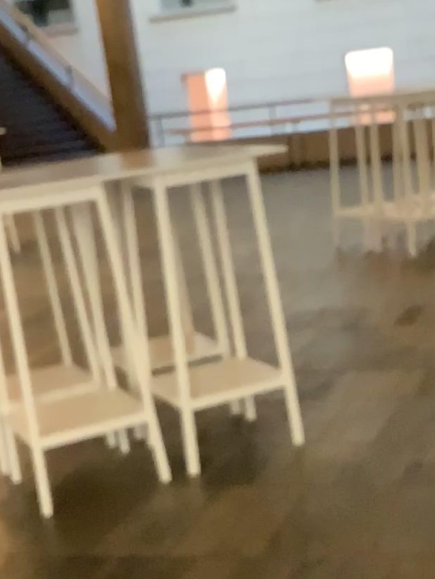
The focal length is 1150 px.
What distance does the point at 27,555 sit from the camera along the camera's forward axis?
12.4ft

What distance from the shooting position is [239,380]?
4569mm

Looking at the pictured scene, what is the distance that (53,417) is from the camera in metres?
4.48

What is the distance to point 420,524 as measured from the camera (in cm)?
357

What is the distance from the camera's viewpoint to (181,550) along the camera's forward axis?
365 cm
